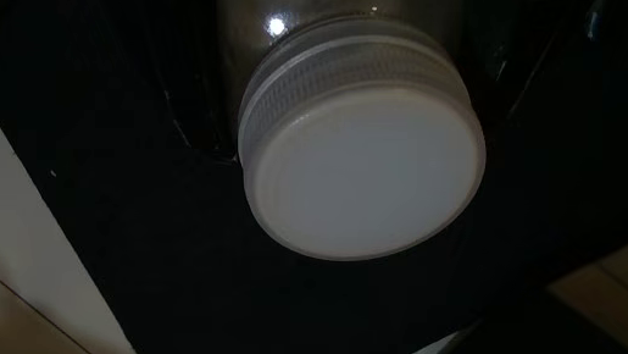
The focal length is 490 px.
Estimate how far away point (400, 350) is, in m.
0.624
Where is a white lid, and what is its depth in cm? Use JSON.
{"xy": [361, 147], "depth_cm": 6.4}
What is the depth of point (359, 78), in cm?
6.0
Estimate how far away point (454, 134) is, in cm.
6.5
